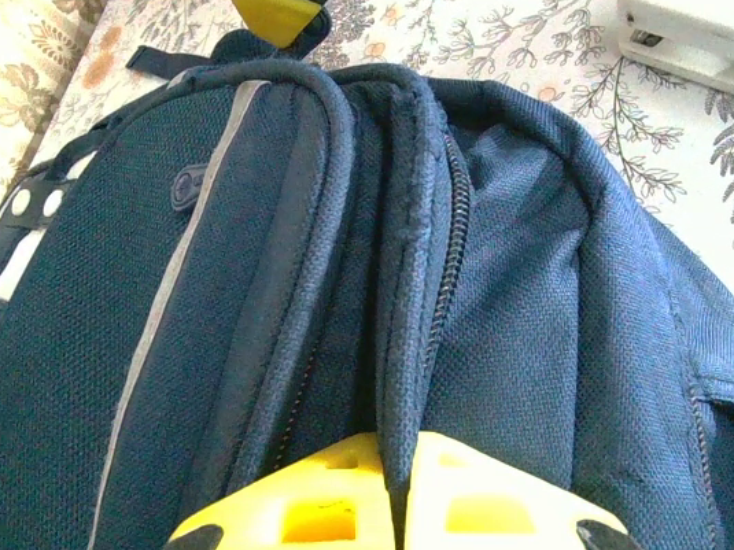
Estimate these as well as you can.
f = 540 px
What's the spatial distance between the surface at (228, 323) and the surface at (74, 239) in meters? Tell me briefly. Answer: About 0.068 m.
How far does the surface at (564, 41) sit from the surface at (729, 32) in meters? Tell me briefly. Answer: roughly 0.090 m
Where along the depth axis is the surface at (74, 239), counting from the camera in meters? Tell me briefly. Answer: 0.152 m or so.
